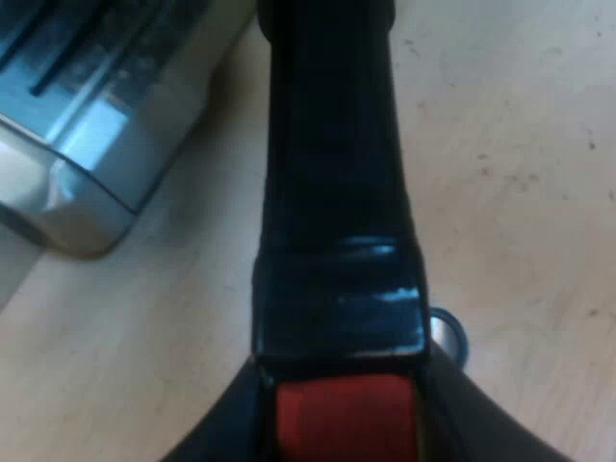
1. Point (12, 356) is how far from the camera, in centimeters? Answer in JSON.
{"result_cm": 23.2}
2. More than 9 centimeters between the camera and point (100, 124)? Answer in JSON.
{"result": true}
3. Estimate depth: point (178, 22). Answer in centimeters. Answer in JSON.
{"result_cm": 21.5}
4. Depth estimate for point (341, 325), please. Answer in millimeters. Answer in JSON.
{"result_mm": 88}
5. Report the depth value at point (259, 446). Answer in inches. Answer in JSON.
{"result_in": 3.6}
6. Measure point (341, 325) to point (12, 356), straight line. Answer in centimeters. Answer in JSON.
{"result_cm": 19.3}
